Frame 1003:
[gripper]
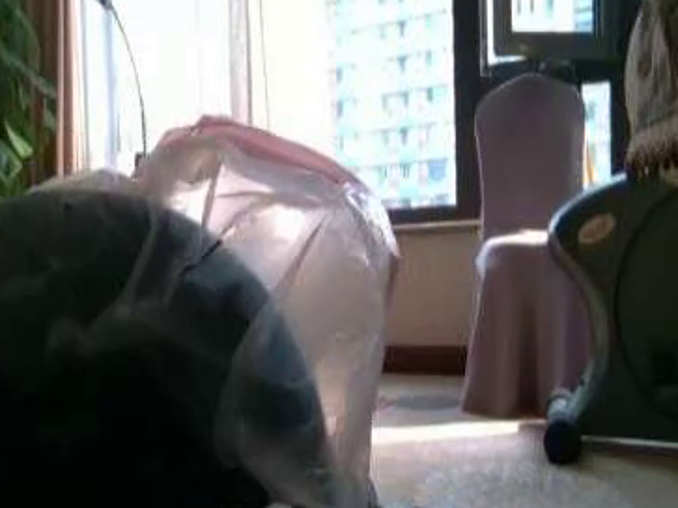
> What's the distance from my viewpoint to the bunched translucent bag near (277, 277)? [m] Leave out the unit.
0.21
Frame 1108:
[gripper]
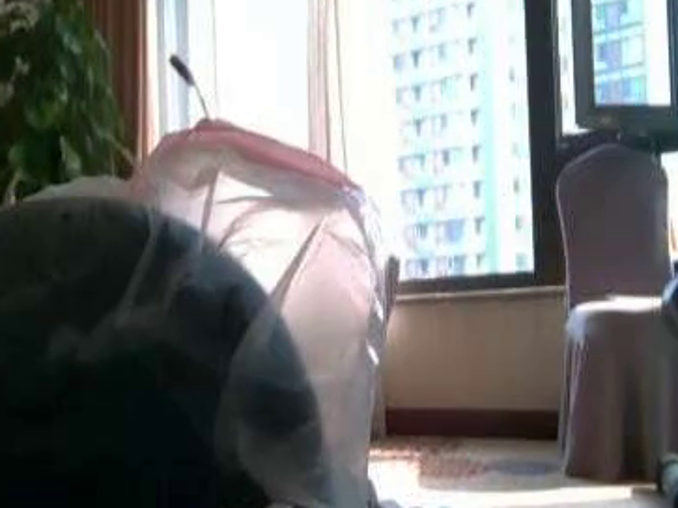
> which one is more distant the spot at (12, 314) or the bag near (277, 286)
bag near (277, 286)
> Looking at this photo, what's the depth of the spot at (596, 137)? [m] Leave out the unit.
2.69
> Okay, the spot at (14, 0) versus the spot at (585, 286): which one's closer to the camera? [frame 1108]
spot at (585, 286)
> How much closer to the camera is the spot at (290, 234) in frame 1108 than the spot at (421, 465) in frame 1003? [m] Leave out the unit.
1.24
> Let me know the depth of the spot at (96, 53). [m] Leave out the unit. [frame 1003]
3.05
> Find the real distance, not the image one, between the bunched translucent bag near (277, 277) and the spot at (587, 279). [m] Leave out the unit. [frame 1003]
1.53
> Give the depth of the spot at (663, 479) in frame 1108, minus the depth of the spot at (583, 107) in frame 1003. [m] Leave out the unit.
-0.65
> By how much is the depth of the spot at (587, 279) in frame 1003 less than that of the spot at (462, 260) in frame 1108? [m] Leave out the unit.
1.26
